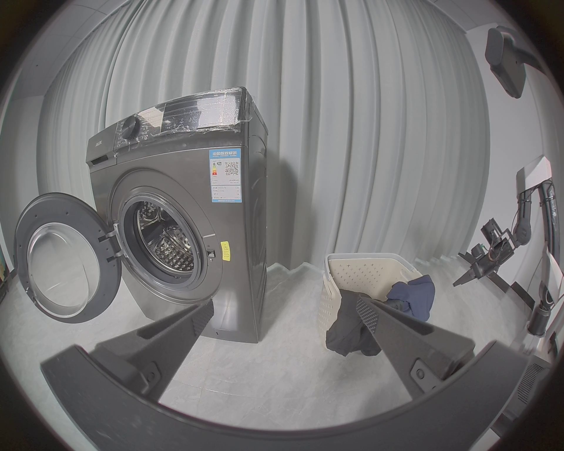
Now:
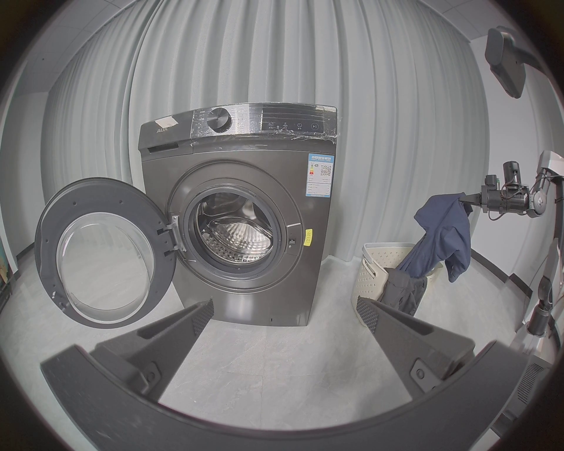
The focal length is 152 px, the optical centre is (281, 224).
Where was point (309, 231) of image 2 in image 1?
[225, 243]
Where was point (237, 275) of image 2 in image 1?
[172, 285]
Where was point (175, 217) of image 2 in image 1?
[116, 224]
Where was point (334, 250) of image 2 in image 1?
[309, 256]
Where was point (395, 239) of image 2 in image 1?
[379, 247]
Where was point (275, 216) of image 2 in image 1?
[188, 226]
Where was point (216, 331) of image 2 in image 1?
hidden
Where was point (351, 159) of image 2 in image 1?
[323, 156]
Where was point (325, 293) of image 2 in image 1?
[289, 306]
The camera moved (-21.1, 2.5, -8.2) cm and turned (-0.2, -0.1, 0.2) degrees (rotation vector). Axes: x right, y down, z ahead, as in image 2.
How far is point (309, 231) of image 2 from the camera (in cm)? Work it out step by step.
Match in image 1: (225, 243)
Lens distortion: small
Without the rotation = (225, 243) rotated by (0.2, 0.1, -0.2) degrees = (225, 243)
Disparity in x = 225 - 309 = -84 px
Pixels from centre = 225 - 281 = -56 px
Depth = (focal length * move right - pixels from centre * move ahead) / disparity = (152 * (-21.1) - (-56) * (-8.2)) / (-84) = (-3207.2 - 459.2) / (-84) = -3666.4 / (-84) = 43.6 cm
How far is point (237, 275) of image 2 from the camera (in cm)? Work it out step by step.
Match in image 1: (172, 285)
Lens distortion: too large to triangulate
Depth by eye ≈ 50.6 cm
